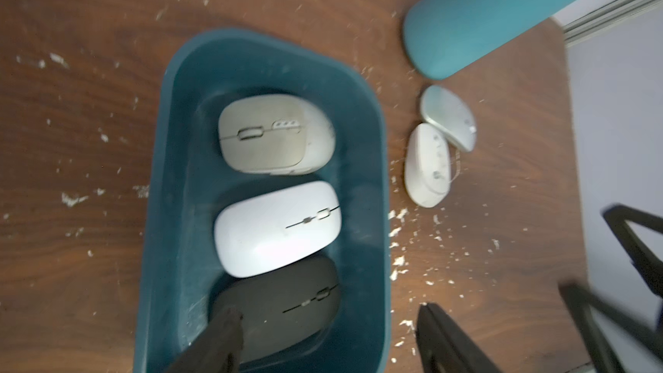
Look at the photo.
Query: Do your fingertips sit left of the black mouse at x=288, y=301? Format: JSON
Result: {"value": false}
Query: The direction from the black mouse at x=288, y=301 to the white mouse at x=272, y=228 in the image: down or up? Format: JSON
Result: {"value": "up"}
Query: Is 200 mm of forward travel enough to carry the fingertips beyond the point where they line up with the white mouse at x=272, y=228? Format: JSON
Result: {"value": true}
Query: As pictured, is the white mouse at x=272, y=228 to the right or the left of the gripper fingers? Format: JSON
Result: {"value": "left"}
